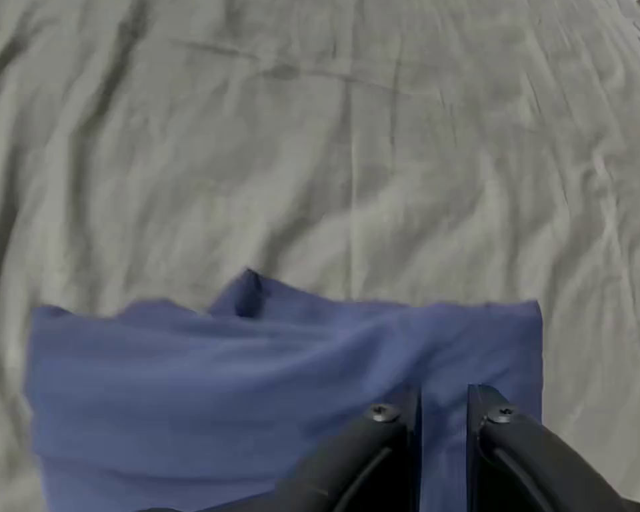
closest to lens, pixel (568, 35) or pixel (515, 141)	pixel (515, 141)
pixel (625, 46) distance from viewpoint	479 mm
deeper object, pixel (551, 201) vs pixel (157, 154)	pixel (551, 201)
pixel (565, 417) distance to camera	211 mm
